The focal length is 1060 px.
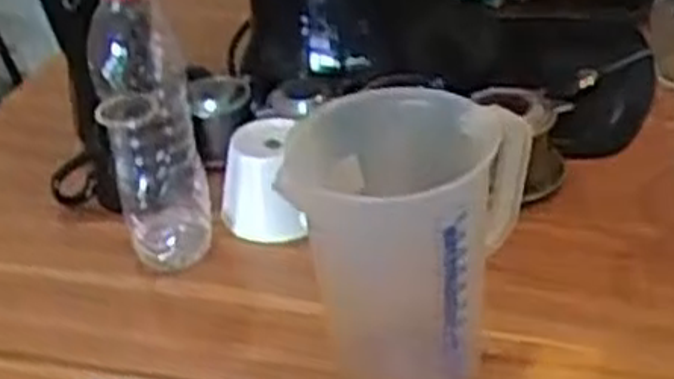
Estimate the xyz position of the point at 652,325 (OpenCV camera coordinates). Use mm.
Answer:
(205, 88, 685)

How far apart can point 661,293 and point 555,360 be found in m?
0.099

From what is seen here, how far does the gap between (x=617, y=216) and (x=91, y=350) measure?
1.265 feet

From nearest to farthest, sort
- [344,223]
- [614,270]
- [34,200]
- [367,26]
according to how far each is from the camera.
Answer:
[344,223], [614,270], [34,200], [367,26]

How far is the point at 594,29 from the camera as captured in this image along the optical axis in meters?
1.078

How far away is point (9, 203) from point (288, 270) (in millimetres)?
275

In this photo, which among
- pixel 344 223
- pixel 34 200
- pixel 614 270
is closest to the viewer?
pixel 344 223

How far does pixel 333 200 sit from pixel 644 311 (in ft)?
0.855

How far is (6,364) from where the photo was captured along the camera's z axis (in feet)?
2.361

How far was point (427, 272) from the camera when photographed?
1.931 ft

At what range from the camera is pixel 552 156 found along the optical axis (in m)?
0.833

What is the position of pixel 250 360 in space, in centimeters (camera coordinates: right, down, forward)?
(-5.7, 11.2, 69.8)

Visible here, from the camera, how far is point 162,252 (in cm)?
77.1

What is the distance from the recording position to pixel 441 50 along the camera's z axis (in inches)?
40.17

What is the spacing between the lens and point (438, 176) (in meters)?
0.656

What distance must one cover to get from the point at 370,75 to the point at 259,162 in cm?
17.9

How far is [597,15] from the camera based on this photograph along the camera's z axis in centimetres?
106.4

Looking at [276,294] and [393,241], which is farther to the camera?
[276,294]

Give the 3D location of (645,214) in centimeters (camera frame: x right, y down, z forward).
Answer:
(22.6, 1.8, 77.0)

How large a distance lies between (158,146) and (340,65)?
0.204 metres

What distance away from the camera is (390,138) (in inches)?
25.05

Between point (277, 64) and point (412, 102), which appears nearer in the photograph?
point (412, 102)

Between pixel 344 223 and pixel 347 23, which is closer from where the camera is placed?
pixel 344 223
